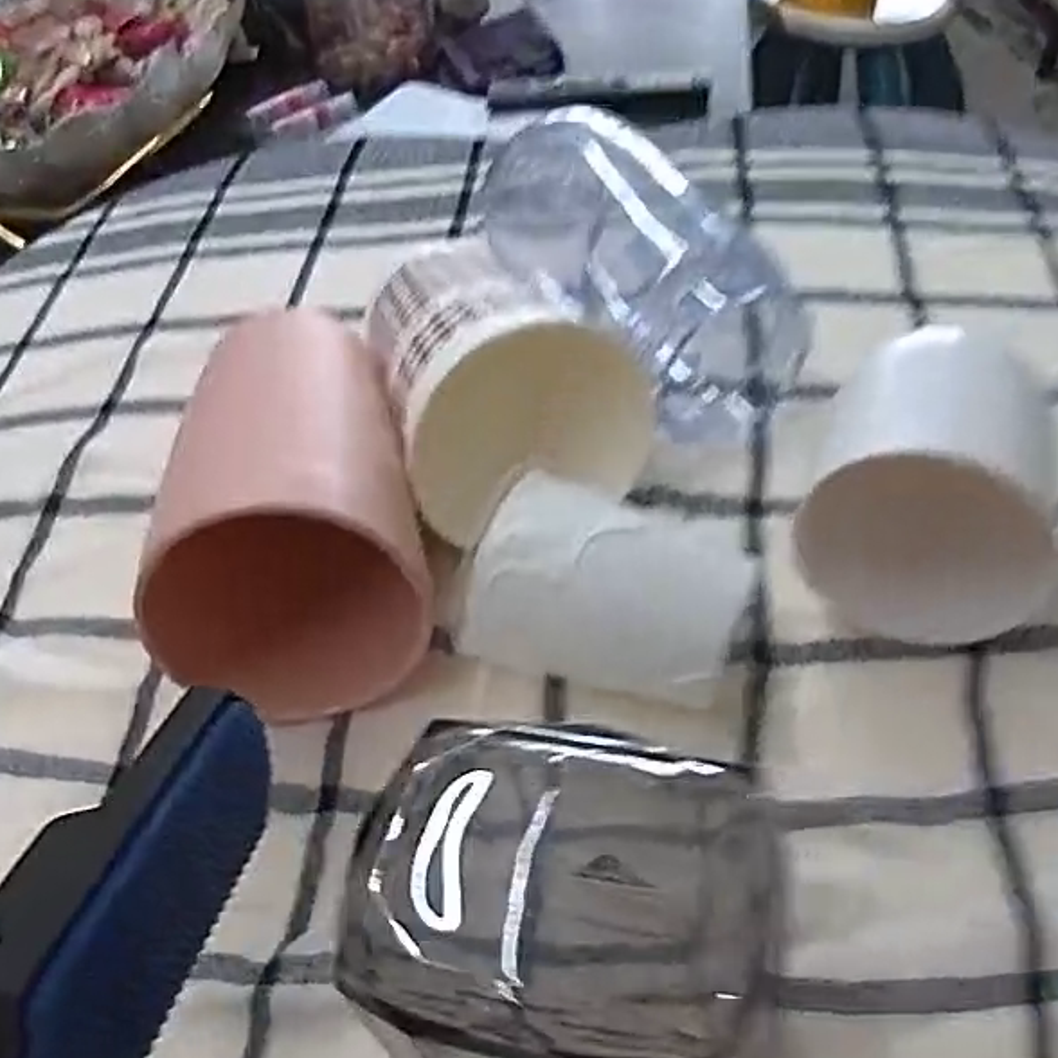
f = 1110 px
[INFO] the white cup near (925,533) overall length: 0.08 m
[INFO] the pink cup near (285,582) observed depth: 0.28 m
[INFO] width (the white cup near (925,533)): 0.06 m
